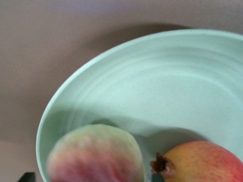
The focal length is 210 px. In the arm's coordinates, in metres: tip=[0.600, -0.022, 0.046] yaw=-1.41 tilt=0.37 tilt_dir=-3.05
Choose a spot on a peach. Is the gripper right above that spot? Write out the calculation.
Peach: pixel (95, 176)
Going straight down, the gripper lands at: (95, 179)
Error right in the image ≈ 0.003 m
Error up in the image ≈ 0.020 m
Image right, in the arm's axes = (cos(yaw), sin(yaw)) = (cos(-1.41), sin(-1.41)) = (0.160, -0.987)
Image up, in the arm's axes = (-sin(yaw), cos(yaw)) = (0.987, 0.160)
Move = error right × image right + error up × image up = 0.003 × (0.160, -0.987) + 0.020 × (0.987, 0.160) = (0.020, 0.000) m
Goal = tip + move = (0.600, -0.022) + (0.020, 0.000) = (0.620, -0.022) m
Length of the move = √(0.020² + 0.000²) = 0.02000 m
Lined up (within 0.02 m)? 0.02000 ≥ 0.02, so no
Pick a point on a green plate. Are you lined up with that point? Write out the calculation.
Green plate: pixel (196, 80)
Going straight down, the gripper lands at: (95, 179)
Error right in the image ≈ 0.080 m
Error up in the image ≈ 0.067 m
Image right, in the arm's axes = (cos(yaw), sin(yaw)) = (cos(-1.41), sin(-1.41)) = (0.160, -0.987)
Image up, in the arm's axes = (-sin(yaw), cos(yaw)) = (0.987, 0.160)
Move = error right × image right + error up × image up = 0.080 × (0.160, -0.987) + 0.067 × (0.987, 0.160) = (0.079, -0.068) m
Goal = tip + move = (0.600, -0.022) + (0.079, -0.068) = (0.679, -0.090) m
Length of the move = √(0.079² + (-0.068)²) = 0.104 m
Lined up (within 0.02 m)? 0.104 ≥ 0.02, so no
